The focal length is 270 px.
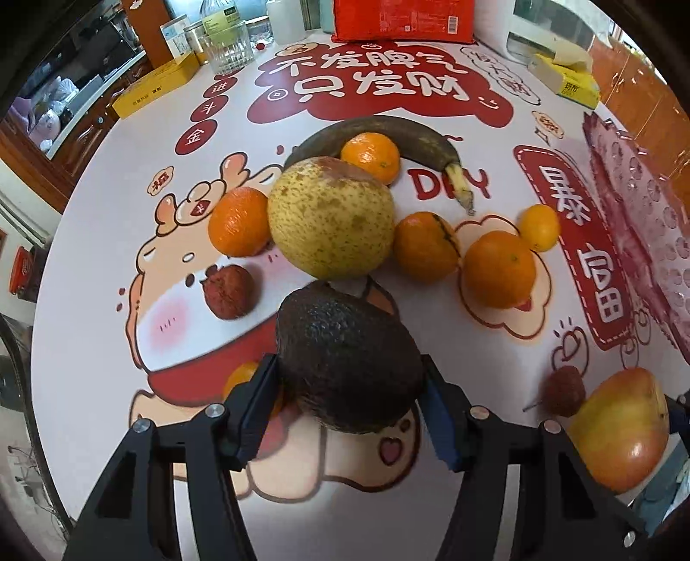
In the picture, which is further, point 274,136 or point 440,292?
point 274,136

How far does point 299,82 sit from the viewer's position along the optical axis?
25.0cm

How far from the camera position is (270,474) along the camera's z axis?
12.5cm

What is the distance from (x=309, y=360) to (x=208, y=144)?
0.25 meters

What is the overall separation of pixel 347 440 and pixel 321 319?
77 millimetres

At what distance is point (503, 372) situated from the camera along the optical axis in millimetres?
135

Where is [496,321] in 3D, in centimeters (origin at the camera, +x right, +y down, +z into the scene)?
(9.5, 1.8, 14.5)

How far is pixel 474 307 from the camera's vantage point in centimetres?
14.9

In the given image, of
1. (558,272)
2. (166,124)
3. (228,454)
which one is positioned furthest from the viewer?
(166,124)

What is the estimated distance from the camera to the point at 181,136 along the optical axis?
0.774 feet

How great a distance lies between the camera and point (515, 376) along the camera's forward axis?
0.13 metres

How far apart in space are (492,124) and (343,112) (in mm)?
159

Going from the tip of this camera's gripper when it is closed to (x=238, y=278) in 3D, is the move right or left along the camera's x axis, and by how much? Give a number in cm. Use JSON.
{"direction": "left", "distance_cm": 5.8}

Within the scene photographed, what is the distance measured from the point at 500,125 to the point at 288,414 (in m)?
0.33

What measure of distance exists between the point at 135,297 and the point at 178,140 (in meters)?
0.20

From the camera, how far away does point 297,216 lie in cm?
11.4

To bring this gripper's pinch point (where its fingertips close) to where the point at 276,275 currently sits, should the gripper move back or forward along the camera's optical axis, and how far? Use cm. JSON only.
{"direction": "forward", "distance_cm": 3.4}

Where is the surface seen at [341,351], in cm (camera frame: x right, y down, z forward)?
(-0.1, 2.1, 9.5)

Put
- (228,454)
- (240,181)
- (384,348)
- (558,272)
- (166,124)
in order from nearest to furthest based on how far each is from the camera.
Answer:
1. (228,454)
2. (384,348)
3. (558,272)
4. (240,181)
5. (166,124)

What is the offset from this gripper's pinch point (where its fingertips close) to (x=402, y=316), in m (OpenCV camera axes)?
(0.034, -0.021, 0.020)

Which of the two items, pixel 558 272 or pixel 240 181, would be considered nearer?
pixel 558 272

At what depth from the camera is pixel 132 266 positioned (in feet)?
0.59

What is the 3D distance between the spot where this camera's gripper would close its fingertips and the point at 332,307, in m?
0.04

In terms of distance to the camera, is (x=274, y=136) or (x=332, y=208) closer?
(x=332, y=208)

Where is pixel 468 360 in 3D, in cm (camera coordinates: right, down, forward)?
(7.3, 3.9, 13.9)

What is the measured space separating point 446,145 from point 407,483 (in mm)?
227

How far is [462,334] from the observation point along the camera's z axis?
0.474 feet
